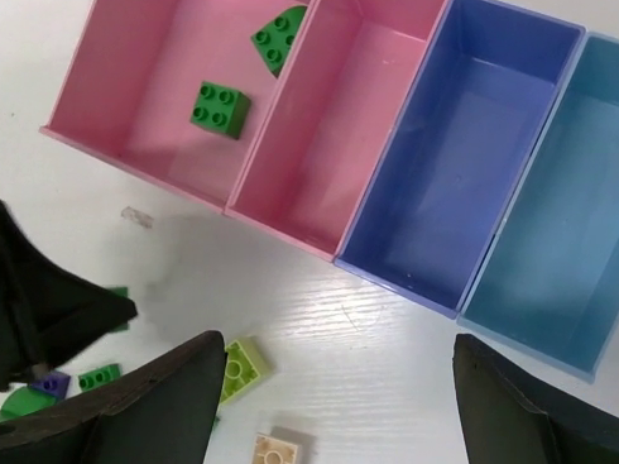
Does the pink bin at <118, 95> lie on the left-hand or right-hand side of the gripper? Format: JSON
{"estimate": "left"}
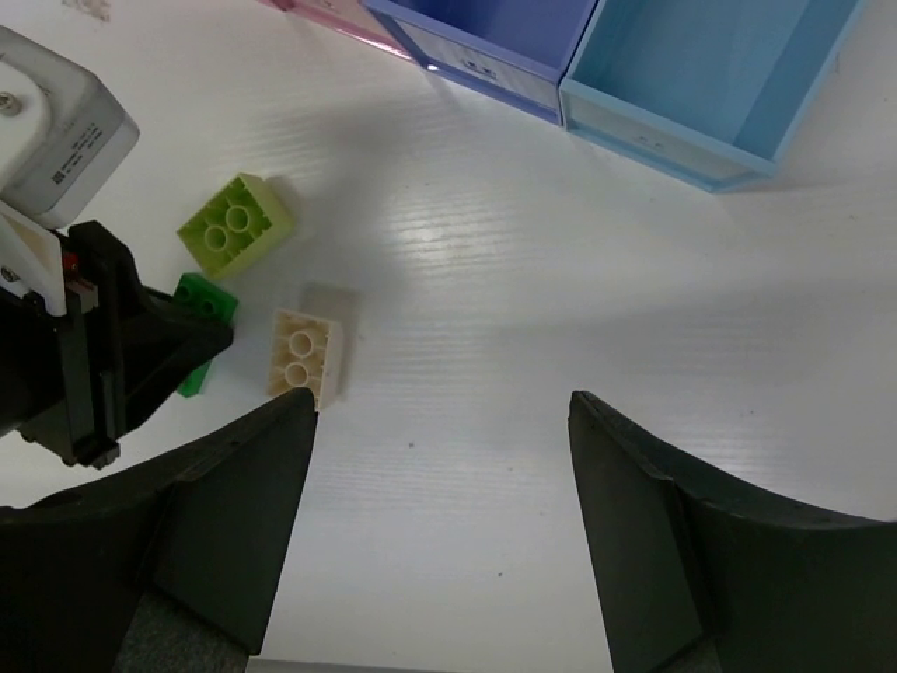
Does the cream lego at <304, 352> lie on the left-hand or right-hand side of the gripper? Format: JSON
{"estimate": "left"}
